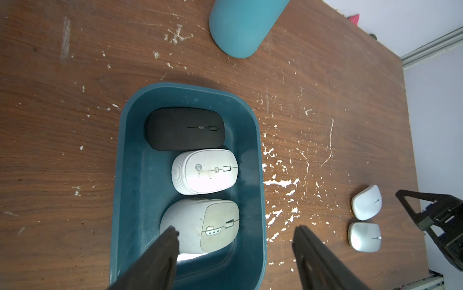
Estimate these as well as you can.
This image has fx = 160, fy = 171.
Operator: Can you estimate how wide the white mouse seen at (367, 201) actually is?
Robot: It's about 62 millimeters across.
